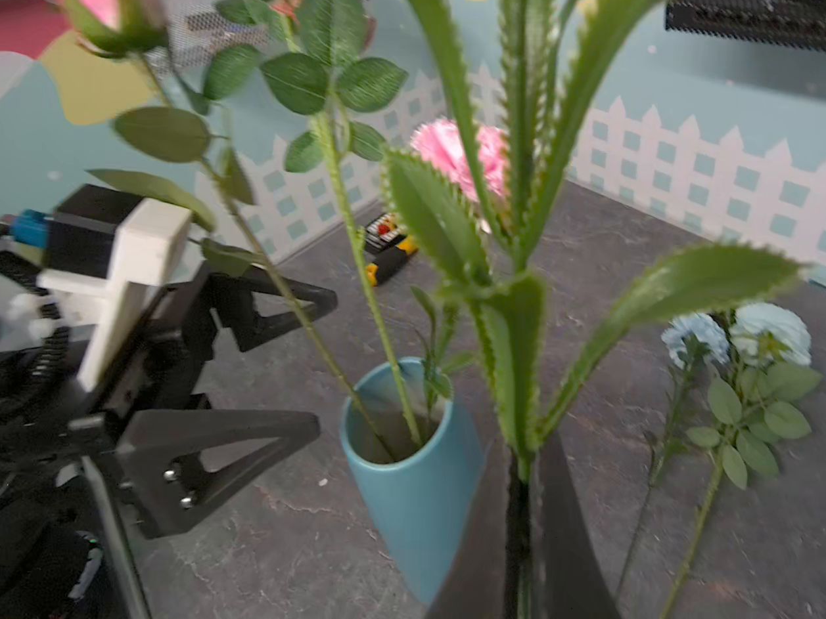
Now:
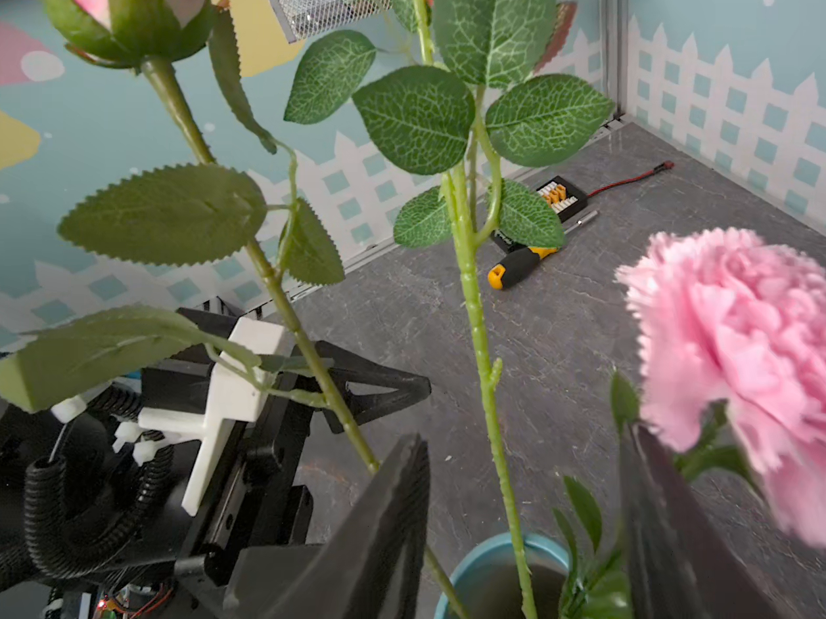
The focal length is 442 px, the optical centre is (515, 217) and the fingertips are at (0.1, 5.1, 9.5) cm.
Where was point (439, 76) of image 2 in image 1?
[306, 59]
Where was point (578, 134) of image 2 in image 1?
[390, 92]
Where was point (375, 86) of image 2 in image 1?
[270, 62]
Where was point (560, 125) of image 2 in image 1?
[379, 87]
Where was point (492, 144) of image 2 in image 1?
[341, 101]
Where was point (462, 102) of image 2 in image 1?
[320, 74]
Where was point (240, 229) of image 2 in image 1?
[196, 147]
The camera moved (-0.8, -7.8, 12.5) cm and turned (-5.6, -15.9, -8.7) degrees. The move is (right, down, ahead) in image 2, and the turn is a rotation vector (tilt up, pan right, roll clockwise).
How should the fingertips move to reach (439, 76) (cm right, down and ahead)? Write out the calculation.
Same point in image 1: (306, 59)
Lens distortion: small, but non-square pixels can throw off triangulation
Estimated depth: about 13.6 cm
Right of the camera: about -2.3 cm
Down from the camera: about -4.0 cm
Offset = (right, down, depth) - fingertips = (-2.3, -4.0, 13.6) - (0.1, 5.1, 9.5) = (-2.4, -9.1, 4.1) cm
Between the fingers? no
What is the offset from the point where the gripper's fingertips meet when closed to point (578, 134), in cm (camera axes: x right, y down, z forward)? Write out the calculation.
Same point in image 1: (390, 92)
Lens distortion: small, but non-square pixels can throw off triangulation
Estimated depth: about 14.3 cm
Right of the camera: about 2.0 cm
Down from the camera: about -2.5 cm
Offset = (right, down, depth) - fingertips = (2.0, -2.5, 14.3) - (0.1, 5.1, 9.5) = (1.9, -7.6, 4.8) cm
Between the fingers? no
